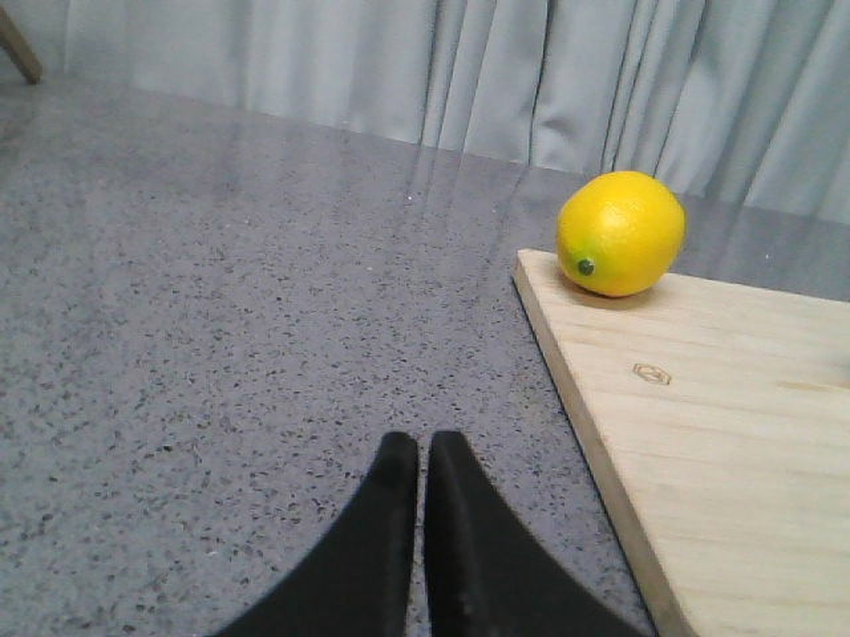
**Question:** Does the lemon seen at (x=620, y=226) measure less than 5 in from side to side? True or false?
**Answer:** True.

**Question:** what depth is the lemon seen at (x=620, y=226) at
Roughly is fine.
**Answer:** 0.33 m.

